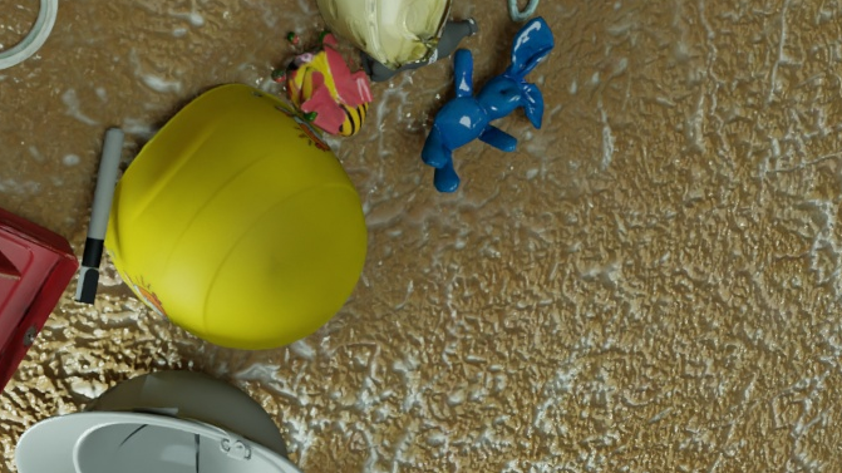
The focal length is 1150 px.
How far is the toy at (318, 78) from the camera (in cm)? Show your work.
Edges: (295, 54), (360, 129)
Real span ≈ 8.5 cm
Span in the image = √((360 − 295)² + (129 − 54)²) = 99 px
Depth = focal length × real span / span in the image = 1150 × 8.5 / 99 = 98.7 cm
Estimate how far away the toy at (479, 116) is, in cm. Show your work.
Edges: (542, 18), (439, 191)
Real span ≈ 18.3 cm
Span in the image = √((542 − 439)² + (191 − 18)²) = 201 px
Depth = focal length × real span / span in the image = 1150 × 18.3 / 201 = 104.7 cm
